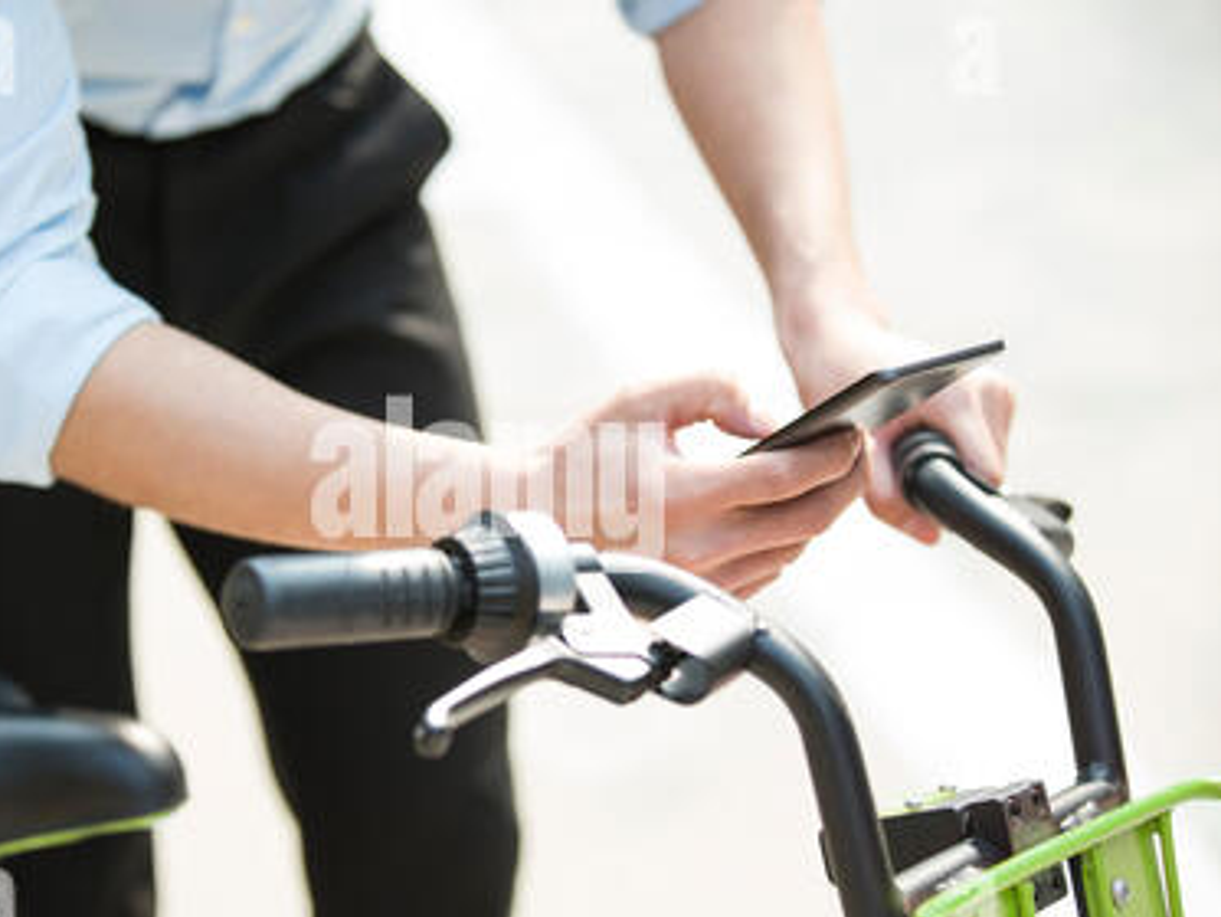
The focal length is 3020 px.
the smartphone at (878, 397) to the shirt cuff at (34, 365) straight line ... 47 centimetres.
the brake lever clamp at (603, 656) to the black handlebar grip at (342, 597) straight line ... 11 centimetres.
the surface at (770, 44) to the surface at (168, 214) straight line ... 39 centimetres.
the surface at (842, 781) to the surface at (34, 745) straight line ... 49 centimetres.
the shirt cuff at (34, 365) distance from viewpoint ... 159 centimetres.
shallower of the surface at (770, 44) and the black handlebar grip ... The black handlebar grip.
